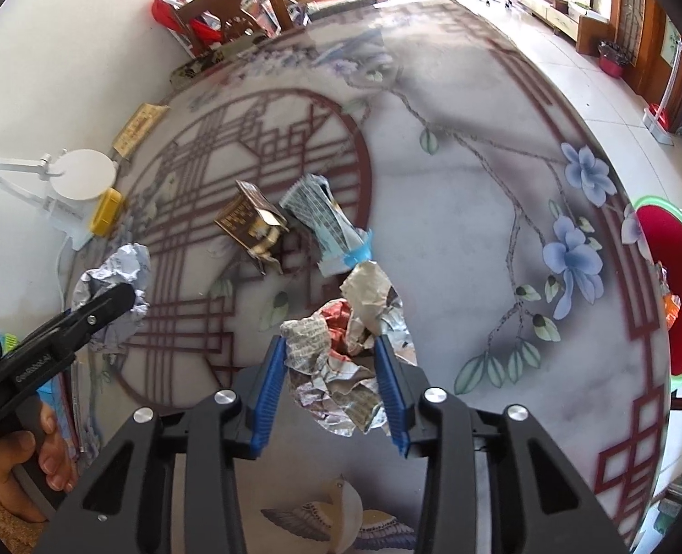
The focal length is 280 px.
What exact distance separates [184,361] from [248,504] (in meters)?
0.138

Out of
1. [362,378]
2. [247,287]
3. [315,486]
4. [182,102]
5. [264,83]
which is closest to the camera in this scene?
[362,378]

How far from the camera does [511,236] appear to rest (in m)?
0.167

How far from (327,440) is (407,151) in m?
0.227

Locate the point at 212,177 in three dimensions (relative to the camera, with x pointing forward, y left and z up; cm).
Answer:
(28.7, 14.7, 11.5)

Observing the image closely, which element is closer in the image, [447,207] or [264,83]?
[447,207]

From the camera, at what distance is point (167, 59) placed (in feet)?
2.135

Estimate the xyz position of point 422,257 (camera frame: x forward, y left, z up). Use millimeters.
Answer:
(183, -55, 13)

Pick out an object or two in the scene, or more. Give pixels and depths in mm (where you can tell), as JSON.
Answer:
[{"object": "gold box", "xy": [250, 222], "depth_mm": 222}, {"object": "crumpled newspaper wad", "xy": [342, 351], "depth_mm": 117}, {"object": "red bin", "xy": [662, 277]}, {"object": "blue wrapper", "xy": [328, 222], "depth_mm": 188}]

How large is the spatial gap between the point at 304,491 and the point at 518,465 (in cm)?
16.5

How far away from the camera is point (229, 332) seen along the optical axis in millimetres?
212

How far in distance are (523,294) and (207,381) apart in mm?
245

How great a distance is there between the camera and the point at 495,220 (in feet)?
0.571

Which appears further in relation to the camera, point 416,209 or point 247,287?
point 247,287

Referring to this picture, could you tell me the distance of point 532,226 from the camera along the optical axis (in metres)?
0.163

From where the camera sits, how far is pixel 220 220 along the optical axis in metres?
0.233

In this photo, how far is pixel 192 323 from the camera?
0.228 metres

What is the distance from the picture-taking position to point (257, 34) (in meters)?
0.516
